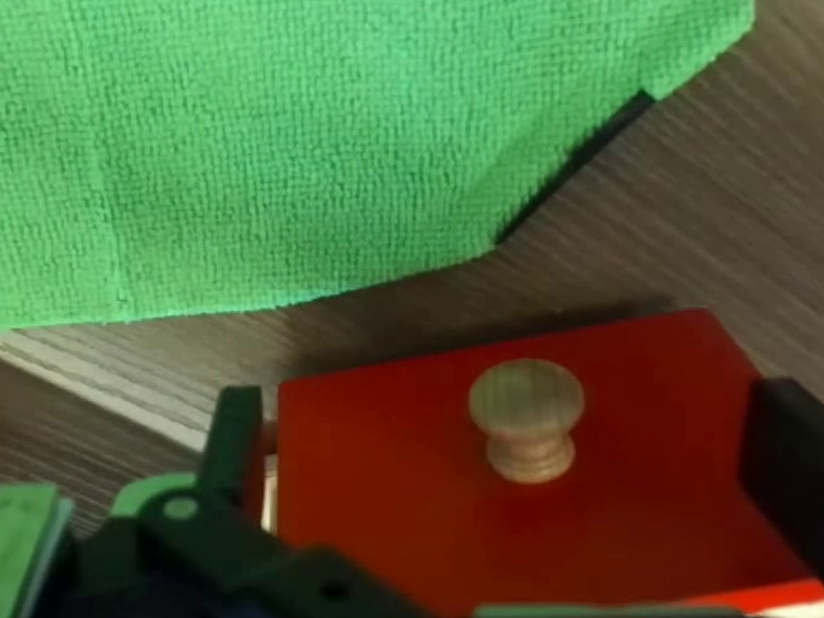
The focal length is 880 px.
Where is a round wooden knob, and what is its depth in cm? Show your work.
Pixel: (529, 421)
Edge pixels: (527, 359), (527, 484)
Apparent size = 484 - 359 = 125 px
Real size ~ 2.6 cm
Depth = focal length * real size / apparent size = 880 * 2.6 / 125 = 18.3 cm
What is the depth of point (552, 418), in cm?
17.5
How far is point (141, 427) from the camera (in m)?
0.256
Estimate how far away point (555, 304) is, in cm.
24.1
